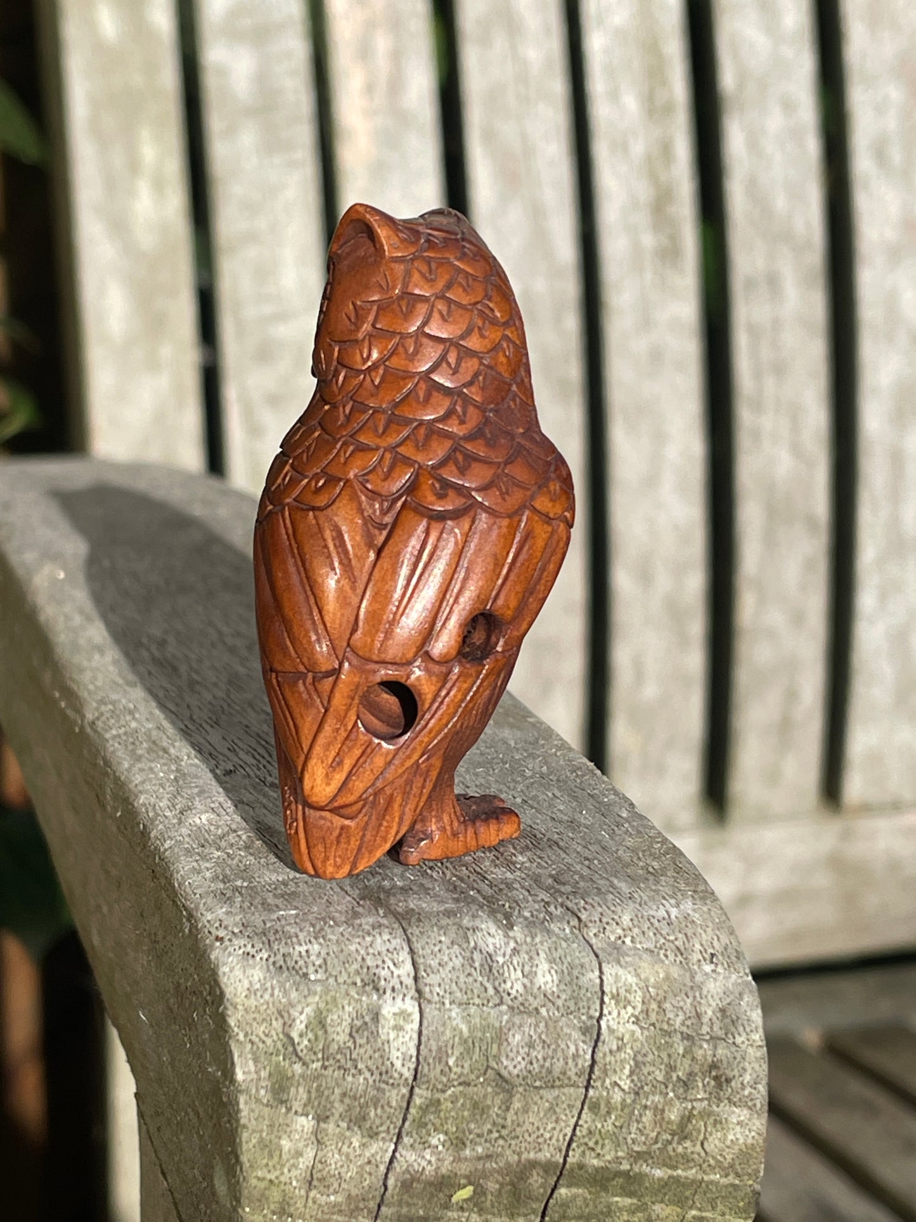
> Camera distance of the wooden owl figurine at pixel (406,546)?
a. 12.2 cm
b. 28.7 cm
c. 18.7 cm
c
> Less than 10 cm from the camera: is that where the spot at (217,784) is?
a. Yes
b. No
b
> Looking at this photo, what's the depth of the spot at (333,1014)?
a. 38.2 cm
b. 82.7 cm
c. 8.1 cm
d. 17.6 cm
d
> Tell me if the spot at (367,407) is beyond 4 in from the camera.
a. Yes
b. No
a
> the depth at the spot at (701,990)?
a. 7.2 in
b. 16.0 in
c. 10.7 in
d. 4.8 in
a
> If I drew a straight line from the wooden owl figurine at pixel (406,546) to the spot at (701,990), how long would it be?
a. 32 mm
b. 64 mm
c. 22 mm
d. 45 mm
d
